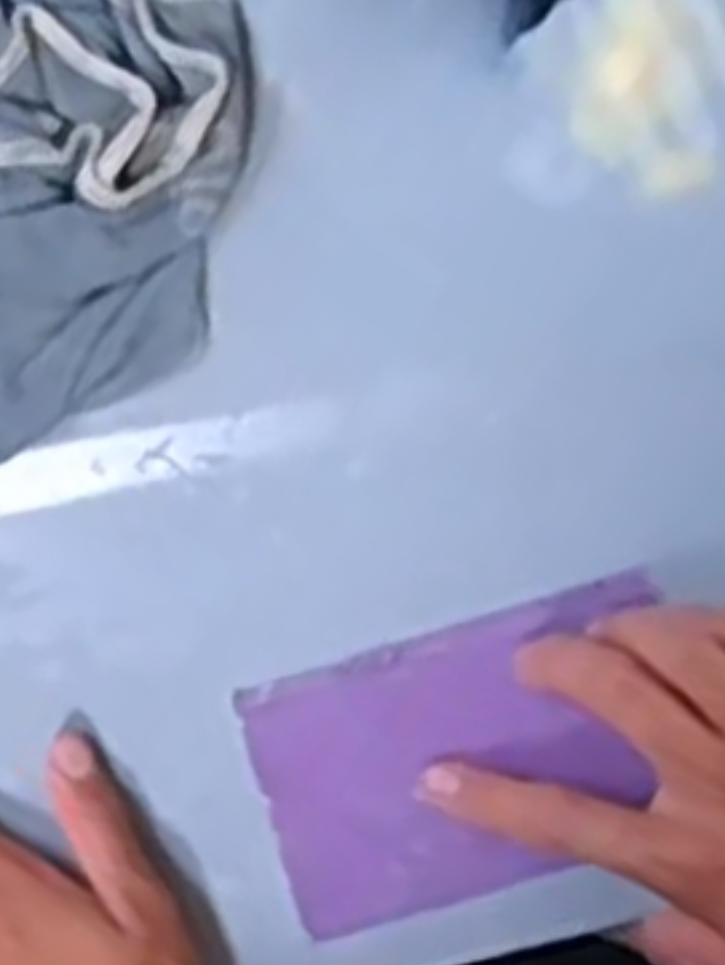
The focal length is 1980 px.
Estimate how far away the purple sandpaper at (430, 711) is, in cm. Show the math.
Opposite edges: (240, 724), (660, 593)
Actual size: about 14.0 cm
Apparent size = sqrt((660 - 240)^2 + (724 - 593)^2) = 440 px
Depth = focal length * actual size / apparent size = 1980 * 14.0 / 440 = 63.0 cm
